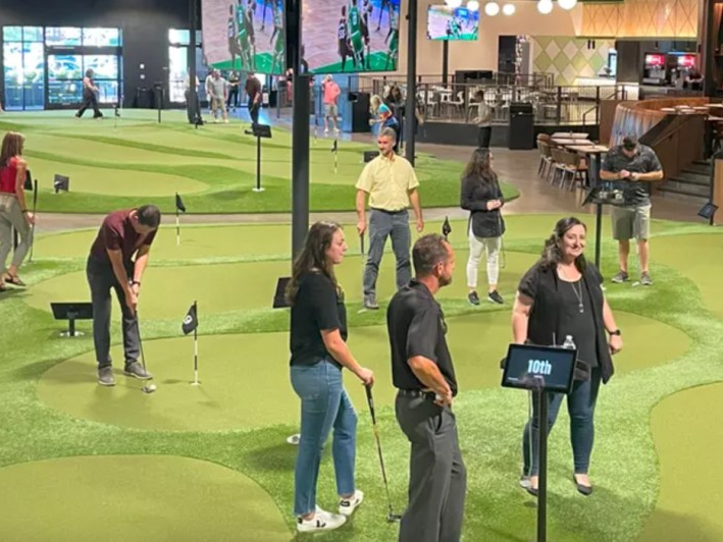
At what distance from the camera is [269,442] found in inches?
293

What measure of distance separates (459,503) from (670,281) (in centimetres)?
794

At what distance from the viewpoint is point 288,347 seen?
387 inches

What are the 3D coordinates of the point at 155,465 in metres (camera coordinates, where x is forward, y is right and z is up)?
(7.10, -1.23, -1.16)

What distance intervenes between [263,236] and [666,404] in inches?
332

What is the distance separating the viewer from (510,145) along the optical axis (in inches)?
1184

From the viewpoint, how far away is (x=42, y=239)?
1525 centimetres

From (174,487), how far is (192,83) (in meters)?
26.5

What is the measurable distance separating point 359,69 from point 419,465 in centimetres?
399

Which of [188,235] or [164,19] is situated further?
[164,19]

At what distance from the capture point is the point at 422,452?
5322 mm

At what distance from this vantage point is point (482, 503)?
6.47m

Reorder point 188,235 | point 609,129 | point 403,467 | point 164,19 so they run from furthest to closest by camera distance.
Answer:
point 164,19, point 609,129, point 188,235, point 403,467

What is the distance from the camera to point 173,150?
85.4 ft

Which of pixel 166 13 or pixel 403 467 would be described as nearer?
pixel 403 467

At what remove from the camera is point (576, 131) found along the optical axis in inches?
1205

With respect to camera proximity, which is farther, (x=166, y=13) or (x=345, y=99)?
(x=166, y=13)

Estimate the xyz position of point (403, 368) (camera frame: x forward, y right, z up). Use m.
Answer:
(5.33, 0.19, -0.44)

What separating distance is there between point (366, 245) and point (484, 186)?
395cm

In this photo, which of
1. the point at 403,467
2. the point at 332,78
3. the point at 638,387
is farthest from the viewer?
the point at 332,78

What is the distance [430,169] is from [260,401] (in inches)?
621

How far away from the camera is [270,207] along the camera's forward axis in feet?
60.4

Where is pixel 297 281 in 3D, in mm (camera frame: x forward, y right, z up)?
(5854, -316, -53)
